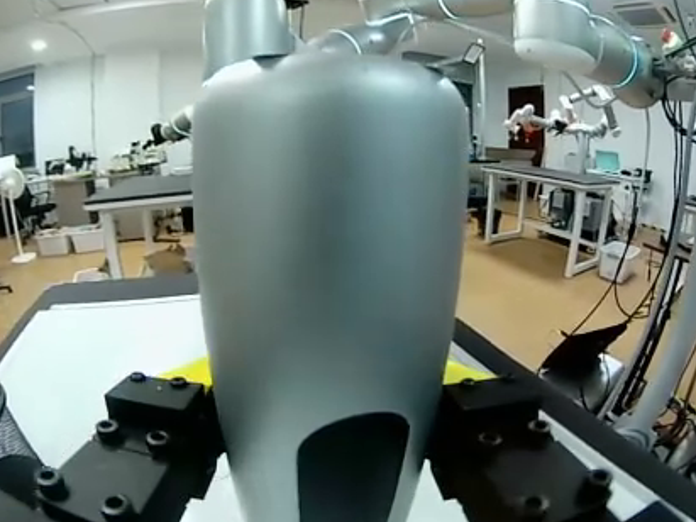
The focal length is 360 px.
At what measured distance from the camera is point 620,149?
388.8cm

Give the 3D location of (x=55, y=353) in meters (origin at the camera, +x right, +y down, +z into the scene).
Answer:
(-0.374, 0.133, 0.338)

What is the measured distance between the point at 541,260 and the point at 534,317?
1.138 metres

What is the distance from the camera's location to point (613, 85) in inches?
18.67

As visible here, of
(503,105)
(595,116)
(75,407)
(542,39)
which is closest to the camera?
(75,407)

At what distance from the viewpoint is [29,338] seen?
0.354 meters

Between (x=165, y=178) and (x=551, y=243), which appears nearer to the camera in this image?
(x=165, y=178)

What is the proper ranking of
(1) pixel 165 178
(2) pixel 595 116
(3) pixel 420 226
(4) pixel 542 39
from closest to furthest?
1. (3) pixel 420 226
2. (4) pixel 542 39
3. (1) pixel 165 178
4. (2) pixel 595 116

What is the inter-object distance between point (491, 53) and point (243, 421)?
644.3 cm

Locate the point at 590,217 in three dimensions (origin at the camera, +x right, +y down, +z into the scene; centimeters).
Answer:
(232.5, -34.6, 284.7)

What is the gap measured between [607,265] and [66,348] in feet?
10.440

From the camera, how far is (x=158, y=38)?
11.624 ft

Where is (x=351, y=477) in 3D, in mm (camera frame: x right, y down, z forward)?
(1, 49, 70)

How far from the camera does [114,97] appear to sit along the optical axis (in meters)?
3.769

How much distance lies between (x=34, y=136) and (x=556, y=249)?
22.642ft

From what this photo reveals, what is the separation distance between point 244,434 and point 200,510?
20.6 cm

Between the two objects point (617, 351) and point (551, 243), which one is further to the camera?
point (551, 243)

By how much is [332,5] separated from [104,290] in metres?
4.070

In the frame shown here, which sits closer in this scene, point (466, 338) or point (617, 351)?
point (466, 338)

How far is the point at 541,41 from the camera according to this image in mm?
376

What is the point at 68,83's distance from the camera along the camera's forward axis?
3.527m

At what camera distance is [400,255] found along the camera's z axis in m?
0.061

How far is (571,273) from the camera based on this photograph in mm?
2458
